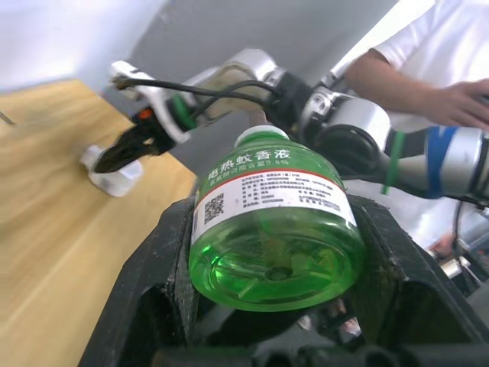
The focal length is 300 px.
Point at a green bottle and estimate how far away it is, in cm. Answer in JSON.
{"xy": [277, 245], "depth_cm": 6.4}
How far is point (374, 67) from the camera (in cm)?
69.4
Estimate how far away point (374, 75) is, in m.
0.688
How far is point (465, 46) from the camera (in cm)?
68.2
